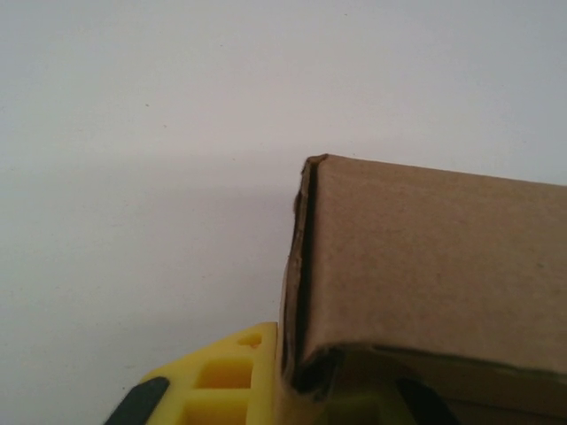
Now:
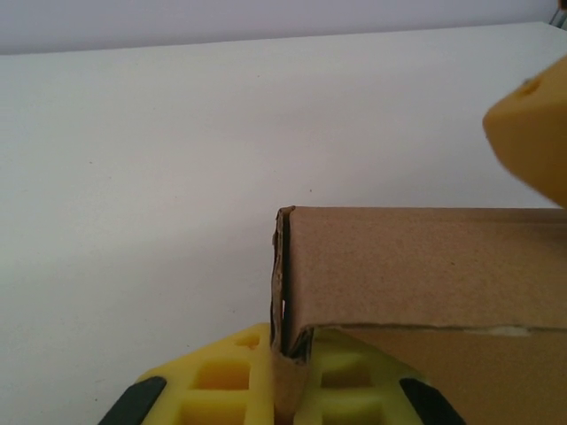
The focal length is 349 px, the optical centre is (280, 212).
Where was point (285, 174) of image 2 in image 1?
[365, 147]
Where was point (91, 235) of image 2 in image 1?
[141, 191]
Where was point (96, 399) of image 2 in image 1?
[126, 386]
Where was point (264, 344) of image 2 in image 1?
on the gripper
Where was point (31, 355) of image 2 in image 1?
[68, 320]
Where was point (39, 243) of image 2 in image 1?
[87, 193]
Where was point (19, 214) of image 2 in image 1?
[71, 155]
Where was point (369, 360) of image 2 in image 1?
on the gripper
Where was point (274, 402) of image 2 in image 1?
on the gripper
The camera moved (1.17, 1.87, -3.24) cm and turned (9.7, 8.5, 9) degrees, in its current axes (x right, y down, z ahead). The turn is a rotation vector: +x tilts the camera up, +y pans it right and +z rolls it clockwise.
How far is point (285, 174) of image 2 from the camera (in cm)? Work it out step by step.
Match in image 1: (365, 147)
Lens distortion: small
Corrected for the turn = (365, 147) rotated by (-9.7, -8.5, -9) degrees = (305, 200)
Disparity in y = 200 - 174 = 26 px
Pixels from centre = 200 - 212 = -12 px
Depth = (focal length * move down - pixels from centre * move ahead) / disparity = (349 * 1.87 - (-12) * (-3.24)) / 26 = (652.63 - 38.88) / 26 = 613.75 / 26 = 23.6 cm
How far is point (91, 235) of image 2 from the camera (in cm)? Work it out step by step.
Match in image 1: (141, 191)
Lens distortion: small
Corrected for the turn = (141, 191) rotated by (-9.7, -8.5, -9) degrees = (78, 279)
Disparity in y = 279 - 235 = 44 px
Pixels from centre = 279 - 212 = 67 px
Depth = (focal length * move down - pixels from centre * move ahead) / disparity = (349 * 1.87 - 67 * (-3.24)) / 44 = (652.63 - (-217.08)) / 44 = 869.71 / 44 = 19.8 cm
